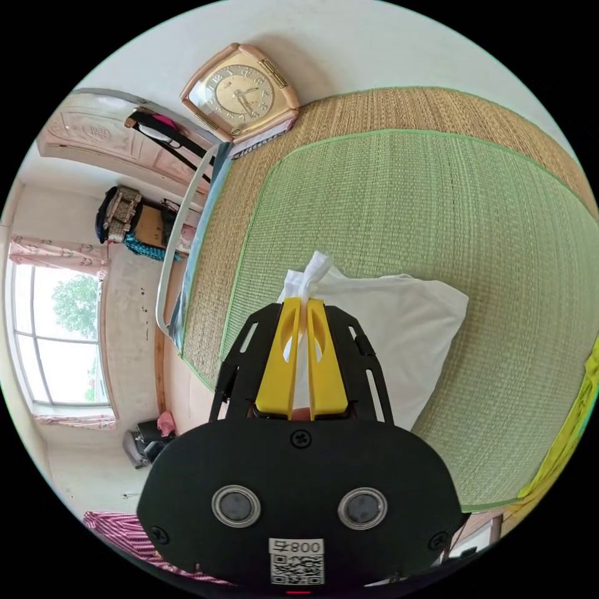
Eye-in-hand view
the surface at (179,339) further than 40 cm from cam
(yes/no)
yes
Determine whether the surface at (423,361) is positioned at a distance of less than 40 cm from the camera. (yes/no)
yes
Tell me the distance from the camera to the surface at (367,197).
approximately 29.0 cm
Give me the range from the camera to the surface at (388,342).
approximately 24.7 cm
